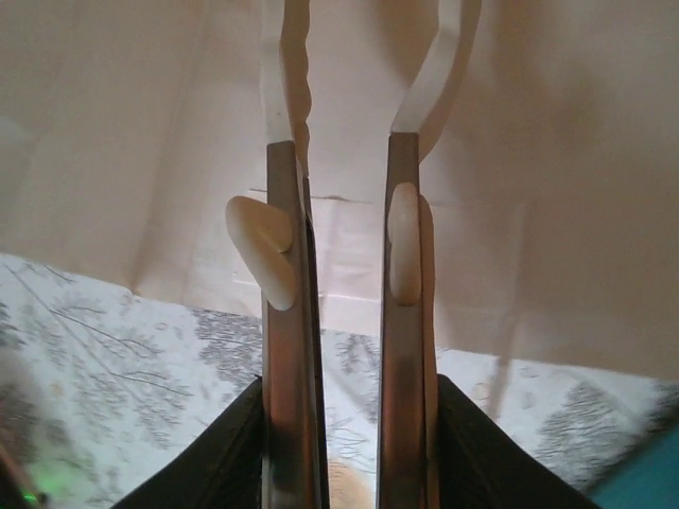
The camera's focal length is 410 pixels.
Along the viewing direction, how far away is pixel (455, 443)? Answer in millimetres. 67
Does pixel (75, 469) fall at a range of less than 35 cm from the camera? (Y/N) Y.
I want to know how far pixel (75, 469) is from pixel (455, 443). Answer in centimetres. 28.5
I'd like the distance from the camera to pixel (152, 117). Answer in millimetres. 236
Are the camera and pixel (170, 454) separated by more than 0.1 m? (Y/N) Y.
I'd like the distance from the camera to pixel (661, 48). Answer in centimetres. 16.4
